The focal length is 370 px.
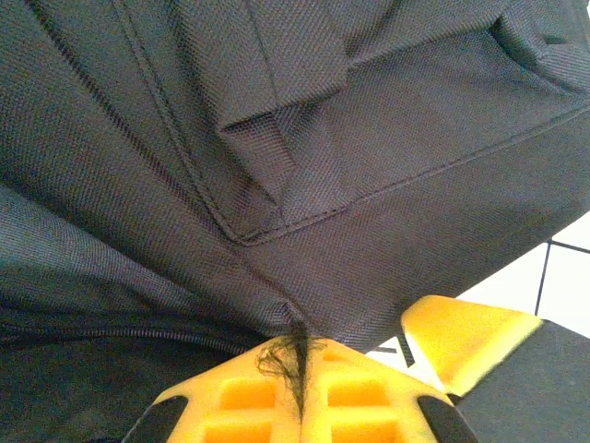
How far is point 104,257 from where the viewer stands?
4.50 inches

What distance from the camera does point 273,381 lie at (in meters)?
0.071

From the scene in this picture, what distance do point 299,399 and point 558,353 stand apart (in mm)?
74

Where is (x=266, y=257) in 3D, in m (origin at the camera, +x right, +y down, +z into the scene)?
(-0.009, 0.012, 0.124)

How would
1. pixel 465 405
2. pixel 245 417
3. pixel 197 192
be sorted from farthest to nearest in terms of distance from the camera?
1. pixel 197 192
2. pixel 465 405
3. pixel 245 417

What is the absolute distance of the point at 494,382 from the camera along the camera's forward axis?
93mm

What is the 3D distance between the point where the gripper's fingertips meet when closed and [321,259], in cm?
4.5

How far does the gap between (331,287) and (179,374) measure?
0.058 metres

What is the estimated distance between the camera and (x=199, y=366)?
11.7 centimetres

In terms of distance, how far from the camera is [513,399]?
3.56 inches

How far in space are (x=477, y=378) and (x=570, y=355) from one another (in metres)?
0.024

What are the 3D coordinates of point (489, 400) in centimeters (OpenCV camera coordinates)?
(5.0, 4.5, 9.1)

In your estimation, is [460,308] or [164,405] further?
[460,308]

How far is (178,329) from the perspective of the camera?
0.118 meters

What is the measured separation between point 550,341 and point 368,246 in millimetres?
64

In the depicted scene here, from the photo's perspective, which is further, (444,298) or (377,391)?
(444,298)

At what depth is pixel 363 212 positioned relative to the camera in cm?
14.1

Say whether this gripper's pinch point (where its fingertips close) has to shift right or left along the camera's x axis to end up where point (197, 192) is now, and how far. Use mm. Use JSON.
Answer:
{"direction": "left", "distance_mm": 31}

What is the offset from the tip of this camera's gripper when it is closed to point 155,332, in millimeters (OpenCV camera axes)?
(-46, 1, 24)

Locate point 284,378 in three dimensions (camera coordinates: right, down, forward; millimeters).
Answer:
(-2, 30, 71)

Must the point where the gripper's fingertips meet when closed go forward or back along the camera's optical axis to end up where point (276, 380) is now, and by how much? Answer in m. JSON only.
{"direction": "back", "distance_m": 0.023}

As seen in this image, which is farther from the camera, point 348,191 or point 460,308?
point 348,191

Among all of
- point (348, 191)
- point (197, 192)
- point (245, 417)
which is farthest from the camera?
point (348, 191)

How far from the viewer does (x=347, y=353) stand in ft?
0.265

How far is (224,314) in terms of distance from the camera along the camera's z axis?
0.120 metres

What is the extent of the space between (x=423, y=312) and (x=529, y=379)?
3.7cm
